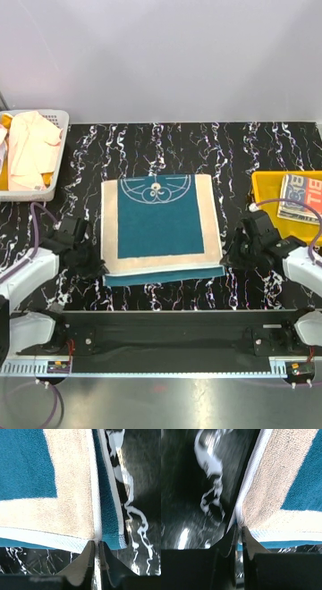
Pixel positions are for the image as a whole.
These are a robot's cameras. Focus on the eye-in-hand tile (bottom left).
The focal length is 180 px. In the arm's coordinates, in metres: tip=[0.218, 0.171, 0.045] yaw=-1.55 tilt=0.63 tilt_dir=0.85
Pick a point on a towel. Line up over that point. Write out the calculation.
Towel: at (21, 466)
Spot straight below the gripper: (109, 533)
Offset right in the picture ~ -0.106 m
Offset up in the picture ~ 0.055 m
Picture right, in the arm's axes = (cos(yaw), sin(yaw)) = (cos(-1.55), sin(-1.55)) = (0.021, -1.000)
Picture up, in the arm's axes = (-sin(yaw), cos(yaw)) = (1.000, 0.021)
Move = offset right * picture right + offset up * picture up = -0.106 * (0.021, -1.000) + 0.055 * (1.000, 0.021) = (0.053, 0.107) m
Target = tip + move = (0.218, 0.171) + (0.053, 0.107) = (0.271, 0.278) m
Length of the move = sqrt(0.053**2 + 0.107**2) = 0.119 m
Lined up before moving (within 0.02 m)? 0.119 >= 0.02, so no
